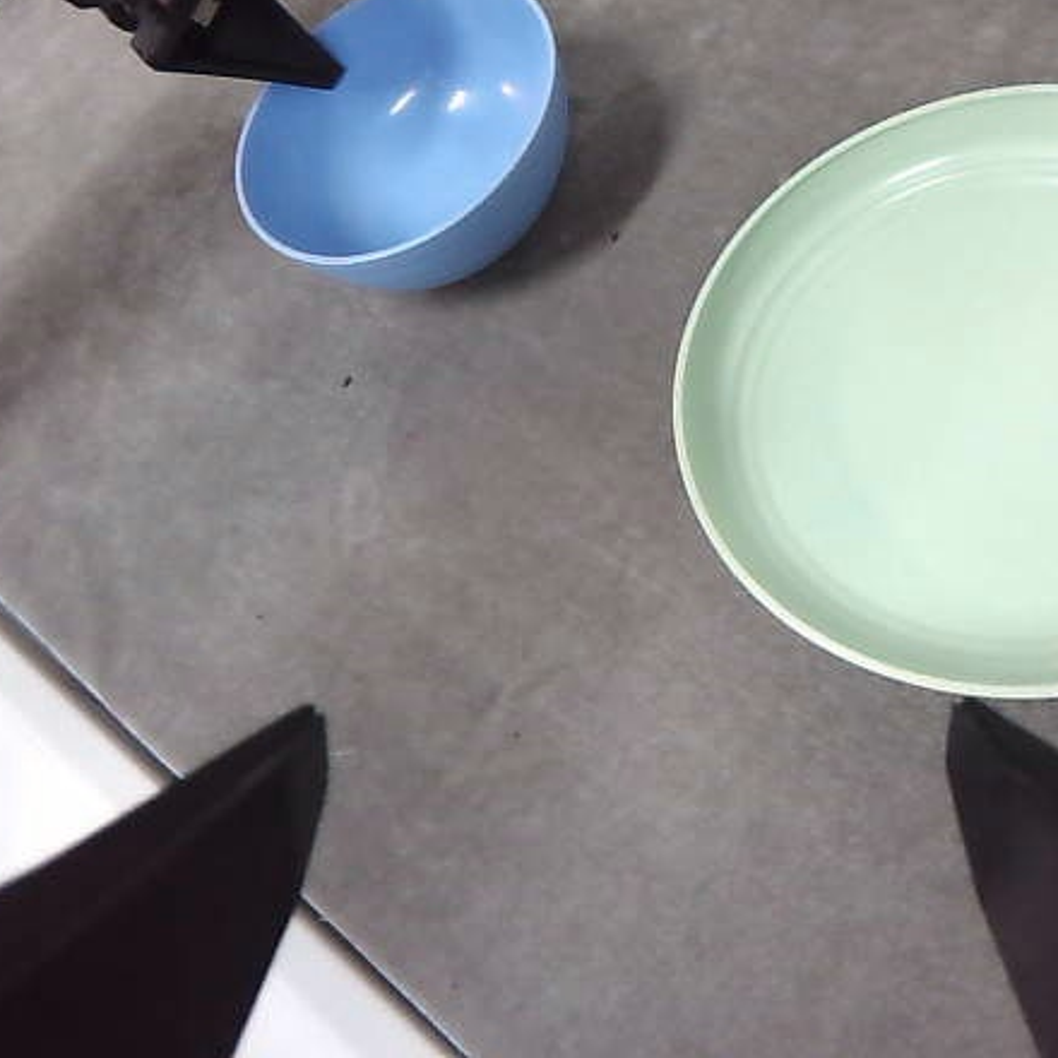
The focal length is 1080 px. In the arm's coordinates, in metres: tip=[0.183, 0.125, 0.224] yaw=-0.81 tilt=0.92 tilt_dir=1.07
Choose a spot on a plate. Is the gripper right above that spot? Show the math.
Plate: pixel (1042, 385)
Spot straight below the gripper: (916, 930)
Offset right in the image ≈ 0.057 m
Offset up in the image ≈ 0.154 m
Image right, in the arm's axes = (cos(yaw), sin(yaw)) = (cos(-0.81), sin(-0.81)) = (0.689, -0.724)
Image up, in the arm's axes = (-sin(yaw), cos(yaw)) = (0.724, 0.689)
Move = offset right × image right + offset up × image up = 0.057 × (0.689, -0.724) + 0.154 × (0.724, 0.689) = (0.151, 0.065) m
Target = tip + move = (0.183, 0.125) + (0.151, 0.065) = (0.334, 0.190) m
Length of the move = √(0.151² + 0.065²) = 0.164 m
Lined up (within 0.02 m)? 0.164 ≥ 0.02, so no
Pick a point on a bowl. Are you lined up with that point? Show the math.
Bowl: pixel (414, 133)
Spot straight below the gripper: (916, 930)
Offset right in the image ≈ -0.176 m
Offset up in the image ≈ 0.325 m
Image right, in the arm's axes = (cos(yaw), sin(yaw)) = (cos(-0.81), sin(-0.81)) = (0.689, -0.724)
Image up, in the arm's axes = (-sin(yaw), cos(yaw)) = (0.724, 0.689)
Move = offset right × image right + offset up × image up = -0.176 × (0.689, -0.724) + 0.325 × (0.724, 0.689) = (0.114, 0.351) m
Target = tip + move = (0.183, 0.125) + (0.114, 0.351) = (0.297, 0.476) m
Length of the move = √(0.114² + 0.351²) = 0.369 m
Lined up (within 0.02 m)? 0.369 ≥ 0.02, so no
